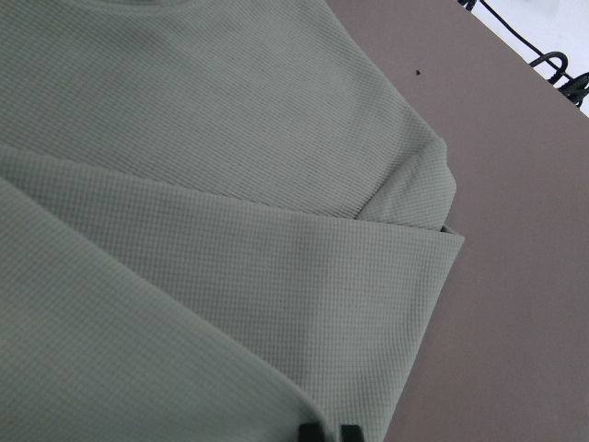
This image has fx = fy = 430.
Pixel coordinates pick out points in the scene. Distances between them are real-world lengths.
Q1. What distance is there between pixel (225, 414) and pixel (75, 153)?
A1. 117 mm

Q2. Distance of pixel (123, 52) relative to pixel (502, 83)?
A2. 257 mm

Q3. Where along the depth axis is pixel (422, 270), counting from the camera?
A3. 236 mm

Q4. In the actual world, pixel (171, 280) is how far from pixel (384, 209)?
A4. 120 mm

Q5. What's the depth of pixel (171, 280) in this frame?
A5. 177 mm

